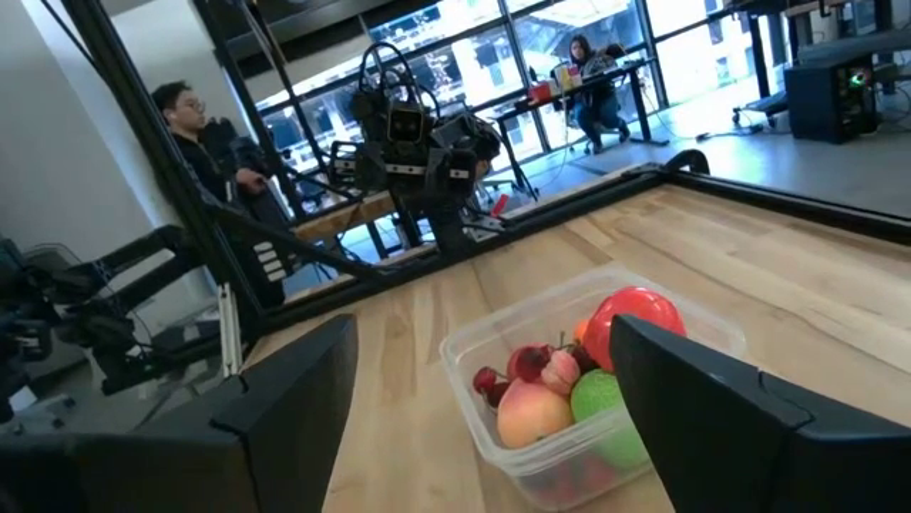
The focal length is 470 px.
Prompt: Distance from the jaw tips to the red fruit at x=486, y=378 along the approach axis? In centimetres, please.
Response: Something like 22.2 centimetres.

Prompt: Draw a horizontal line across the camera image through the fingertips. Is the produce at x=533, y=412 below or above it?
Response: In the camera image, the produce at x=533, y=412 is below the fingertips.

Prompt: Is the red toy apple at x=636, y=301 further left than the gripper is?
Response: nope

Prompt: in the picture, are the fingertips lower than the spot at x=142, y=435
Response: Nope.

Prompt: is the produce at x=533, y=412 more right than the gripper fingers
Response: yep

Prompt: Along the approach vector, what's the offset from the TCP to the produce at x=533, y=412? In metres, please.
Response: The produce at x=533, y=412: 0.155 metres.

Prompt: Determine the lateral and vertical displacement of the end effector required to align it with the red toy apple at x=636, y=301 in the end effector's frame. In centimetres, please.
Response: Move the gripper 10.8 centimetres right and 7.8 centimetres down.

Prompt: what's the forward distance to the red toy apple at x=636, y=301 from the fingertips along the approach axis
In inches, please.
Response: 6.9 inches from the fingertips.

